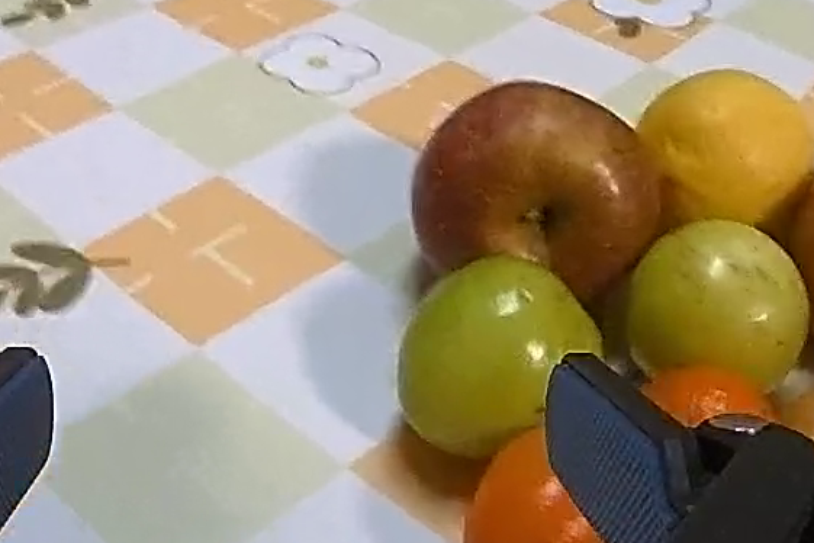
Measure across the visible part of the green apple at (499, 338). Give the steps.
Real size: about 4.9 cm
Edges: (413, 433), (556, 277)
Apparent size = sqrt((556 - 413)^2 + (433 - 277)^2) = 212 px
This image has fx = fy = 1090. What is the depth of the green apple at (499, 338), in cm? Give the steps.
Distance from the camera = focal length * real size / apparent size = 1090 * 4.9 / 212 = 25.2 cm
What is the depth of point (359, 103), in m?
0.383
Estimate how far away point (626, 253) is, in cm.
26.7
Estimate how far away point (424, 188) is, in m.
0.280
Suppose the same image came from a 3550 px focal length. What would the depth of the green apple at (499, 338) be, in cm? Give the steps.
Distance from the camera = focal length * real size / apparent size = 3550 * 4.9 / 212 = 82.1 cm
